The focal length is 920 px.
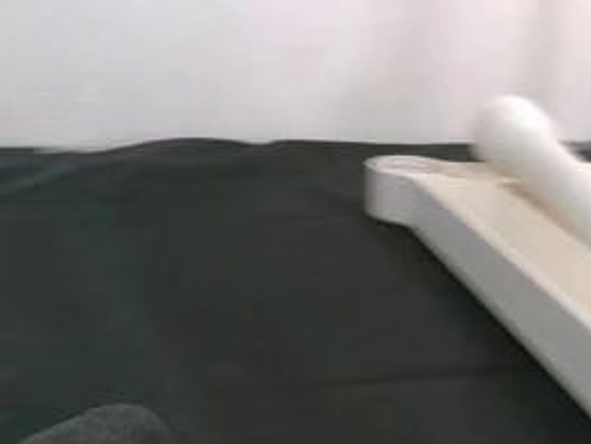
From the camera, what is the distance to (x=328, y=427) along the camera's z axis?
320mm

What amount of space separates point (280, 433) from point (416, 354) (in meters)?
0.08

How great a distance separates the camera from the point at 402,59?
0.72m

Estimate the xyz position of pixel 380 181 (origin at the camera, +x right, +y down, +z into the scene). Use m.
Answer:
(0.048, -0.022, 0.511)

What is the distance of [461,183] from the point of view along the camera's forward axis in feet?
1.65

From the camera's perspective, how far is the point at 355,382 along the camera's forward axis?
13.70 inches

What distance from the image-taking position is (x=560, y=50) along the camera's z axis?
0.74 m

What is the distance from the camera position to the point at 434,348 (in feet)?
1.22

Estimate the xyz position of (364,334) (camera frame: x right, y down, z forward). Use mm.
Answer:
(30, 48, 385)

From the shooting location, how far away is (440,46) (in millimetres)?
718

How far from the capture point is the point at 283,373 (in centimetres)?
35.5

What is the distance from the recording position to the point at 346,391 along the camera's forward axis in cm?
34.3

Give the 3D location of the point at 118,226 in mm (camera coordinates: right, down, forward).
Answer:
(-90, 3, 487)
